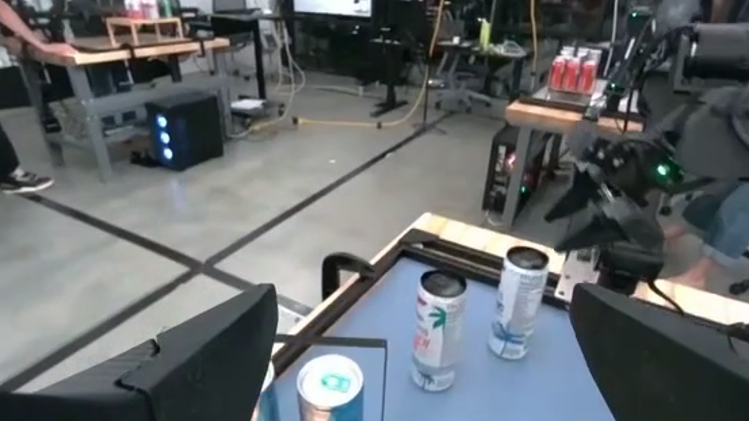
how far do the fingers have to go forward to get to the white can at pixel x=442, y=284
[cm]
Looks like 35.4 cm.

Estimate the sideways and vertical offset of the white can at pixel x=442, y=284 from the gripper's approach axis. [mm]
Move the gripper 55 mm to the right and 178 mm down.

